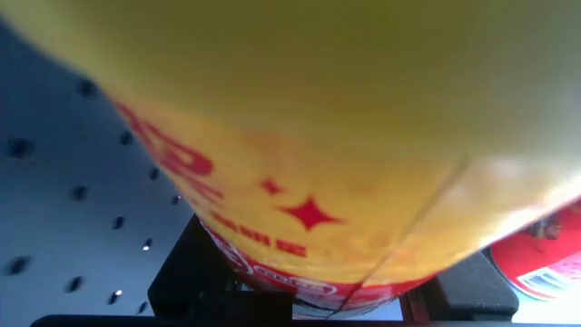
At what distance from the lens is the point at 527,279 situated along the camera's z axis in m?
0.222

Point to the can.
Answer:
(345, 136)

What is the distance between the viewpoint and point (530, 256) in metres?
0.215

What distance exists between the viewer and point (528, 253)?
0.707ft

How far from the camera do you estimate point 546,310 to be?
0.222 metres
